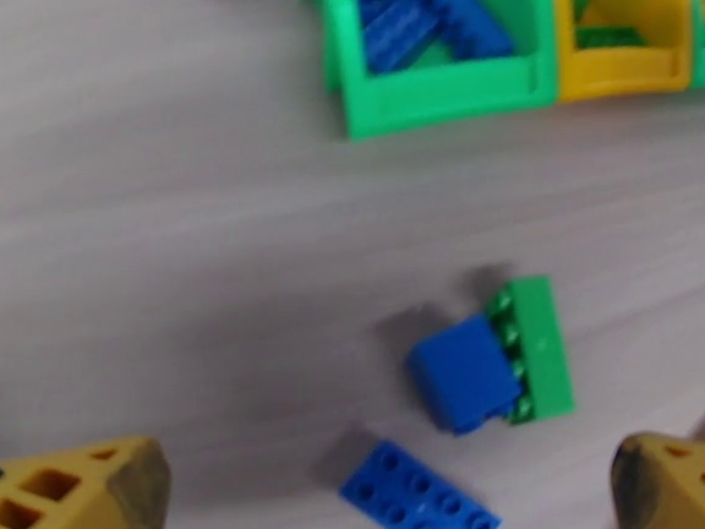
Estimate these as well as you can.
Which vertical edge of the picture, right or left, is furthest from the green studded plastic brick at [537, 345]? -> Left.
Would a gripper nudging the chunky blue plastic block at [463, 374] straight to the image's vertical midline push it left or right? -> Left.
